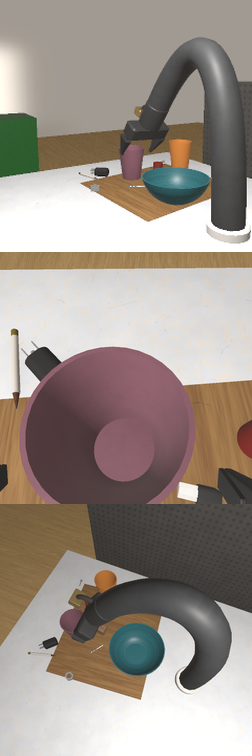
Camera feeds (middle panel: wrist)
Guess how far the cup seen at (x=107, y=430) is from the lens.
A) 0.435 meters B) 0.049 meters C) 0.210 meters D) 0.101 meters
C
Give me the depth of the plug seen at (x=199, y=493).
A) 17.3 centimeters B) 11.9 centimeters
A
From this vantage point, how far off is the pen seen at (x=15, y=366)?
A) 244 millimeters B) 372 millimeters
A
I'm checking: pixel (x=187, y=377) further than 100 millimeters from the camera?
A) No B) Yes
B
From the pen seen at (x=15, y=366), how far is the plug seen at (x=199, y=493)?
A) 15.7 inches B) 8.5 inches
B
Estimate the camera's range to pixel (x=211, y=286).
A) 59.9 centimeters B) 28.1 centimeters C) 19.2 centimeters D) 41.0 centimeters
B
